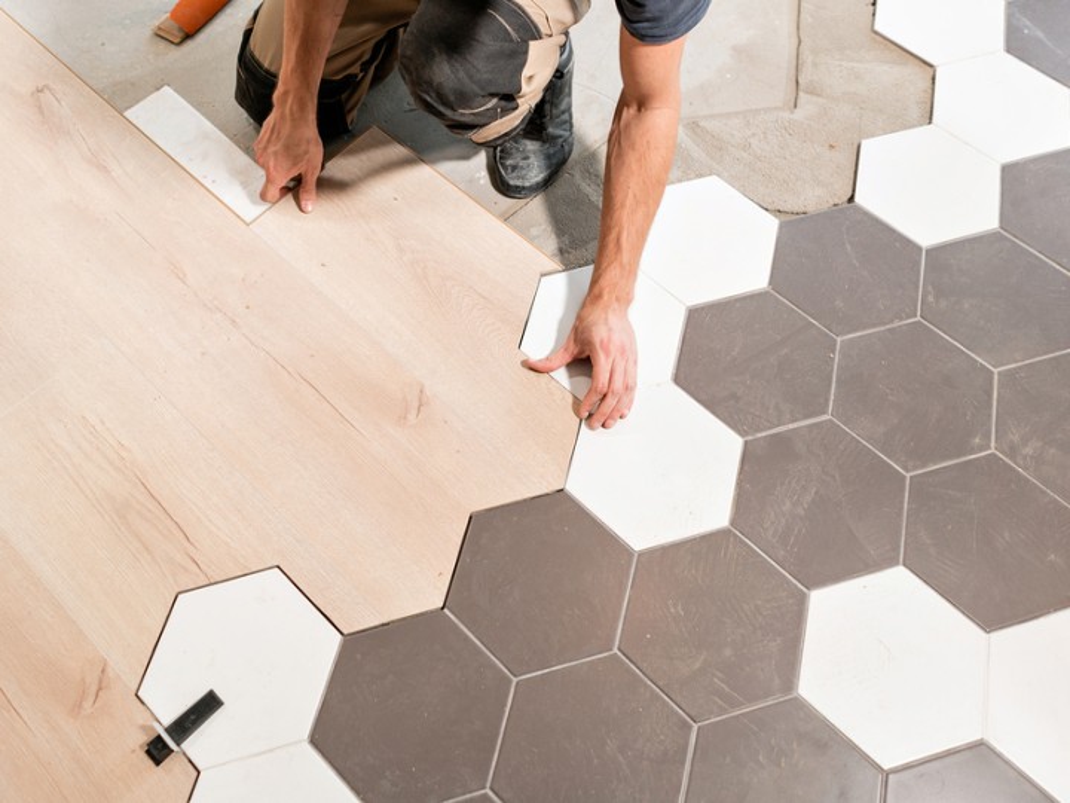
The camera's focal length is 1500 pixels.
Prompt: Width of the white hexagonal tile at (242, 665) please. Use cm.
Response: Something like 20.4 centimetres.

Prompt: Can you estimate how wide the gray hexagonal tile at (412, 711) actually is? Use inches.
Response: The gray hexagonal tile at (412, 711): about 8.0 inches.

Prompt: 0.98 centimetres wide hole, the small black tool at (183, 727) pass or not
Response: no

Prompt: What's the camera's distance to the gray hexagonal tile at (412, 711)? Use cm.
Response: It's roughly 161.5 centimetres from the lens.

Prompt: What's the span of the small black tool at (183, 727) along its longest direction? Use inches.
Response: It measures roughly 3.9 inches.

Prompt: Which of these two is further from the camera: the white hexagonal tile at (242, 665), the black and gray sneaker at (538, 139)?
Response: The black and gray sneaker is more distant.

